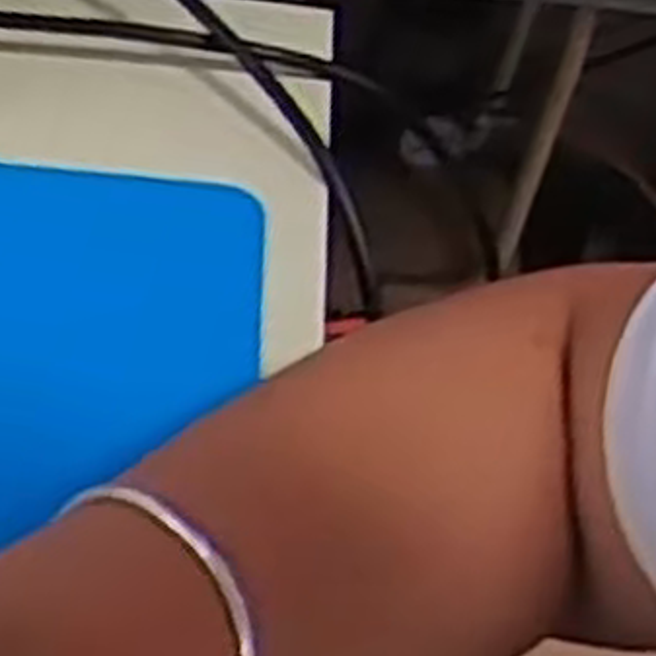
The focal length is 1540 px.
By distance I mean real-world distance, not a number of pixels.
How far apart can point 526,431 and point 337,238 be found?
0.569ft

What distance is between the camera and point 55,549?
1.068 ft

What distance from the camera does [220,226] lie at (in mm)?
524

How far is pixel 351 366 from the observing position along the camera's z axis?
42.2 centimetres

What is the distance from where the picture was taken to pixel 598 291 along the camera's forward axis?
0.44m

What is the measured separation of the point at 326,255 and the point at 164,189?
0.06 meters

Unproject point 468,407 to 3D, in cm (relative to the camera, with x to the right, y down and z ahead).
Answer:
(3.6, 2.0, 40.4)

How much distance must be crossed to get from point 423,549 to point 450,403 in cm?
4.8

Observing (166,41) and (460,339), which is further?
(166,41)

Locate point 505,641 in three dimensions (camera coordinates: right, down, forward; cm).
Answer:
(4.5, 8.0, 40.9)

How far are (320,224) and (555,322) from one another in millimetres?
136

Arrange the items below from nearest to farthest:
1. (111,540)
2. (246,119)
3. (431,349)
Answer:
1. (111,540)
2. (431,349)
3. (246,119)

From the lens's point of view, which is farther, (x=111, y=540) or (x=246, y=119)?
(x=246, y=119)

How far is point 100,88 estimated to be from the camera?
0.57 m

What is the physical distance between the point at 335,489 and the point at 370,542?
1.4 centimetres

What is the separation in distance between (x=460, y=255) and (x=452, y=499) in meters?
0.94

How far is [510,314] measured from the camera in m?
0.44

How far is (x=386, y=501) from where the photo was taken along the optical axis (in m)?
0.37

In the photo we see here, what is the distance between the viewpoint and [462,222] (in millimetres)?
1294

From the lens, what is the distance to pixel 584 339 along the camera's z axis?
0.43 metres

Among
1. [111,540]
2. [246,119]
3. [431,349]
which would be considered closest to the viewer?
[111,540]

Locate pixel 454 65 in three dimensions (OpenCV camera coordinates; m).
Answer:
(0.095, -0.197, 1.151)

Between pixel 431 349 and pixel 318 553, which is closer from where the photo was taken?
pixel 318 553
